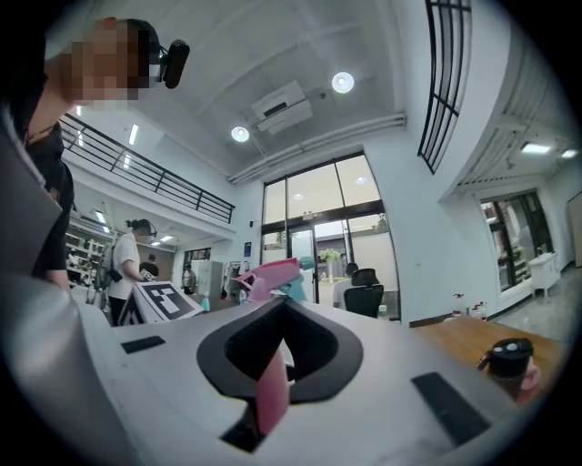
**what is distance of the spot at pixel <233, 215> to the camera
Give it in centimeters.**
417.6

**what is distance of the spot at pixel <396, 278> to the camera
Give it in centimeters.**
231.9

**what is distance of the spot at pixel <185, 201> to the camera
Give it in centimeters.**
295.1

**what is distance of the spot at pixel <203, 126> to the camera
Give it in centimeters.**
287.5

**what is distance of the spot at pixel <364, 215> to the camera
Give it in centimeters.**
294.9

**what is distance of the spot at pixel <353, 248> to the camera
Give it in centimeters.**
292.0

